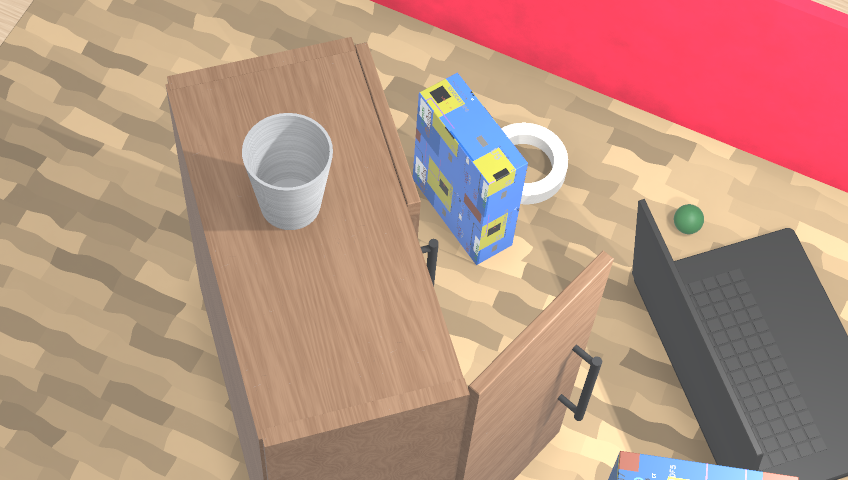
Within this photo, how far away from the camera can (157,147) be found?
218.0cm

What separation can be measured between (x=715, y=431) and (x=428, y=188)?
19.40 inches

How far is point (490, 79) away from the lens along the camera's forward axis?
7.402ft

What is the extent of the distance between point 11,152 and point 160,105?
0.681 feet

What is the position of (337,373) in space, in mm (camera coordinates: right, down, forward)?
(-82, 126, 1530)

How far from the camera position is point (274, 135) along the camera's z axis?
5.136ft

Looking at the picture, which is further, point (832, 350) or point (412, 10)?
point (412, 10)

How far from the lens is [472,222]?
204.8cm

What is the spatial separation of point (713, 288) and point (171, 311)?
69.7 centimetres

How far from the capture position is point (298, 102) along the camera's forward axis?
5.489 feet

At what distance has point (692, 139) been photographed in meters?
2.224

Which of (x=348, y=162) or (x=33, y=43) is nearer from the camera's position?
(x=348, y=162)

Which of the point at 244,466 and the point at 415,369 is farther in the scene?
the point at 244,466

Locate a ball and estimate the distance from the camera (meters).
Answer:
(688, 219), 2.121 meters

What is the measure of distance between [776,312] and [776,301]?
16 mm

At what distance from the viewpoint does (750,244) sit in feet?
7.005

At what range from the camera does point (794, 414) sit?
2.022m

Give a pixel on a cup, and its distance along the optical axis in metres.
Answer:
[287,164], 1.606 metres

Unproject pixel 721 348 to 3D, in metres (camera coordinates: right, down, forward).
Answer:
(0.377, 0.138, 2.060)
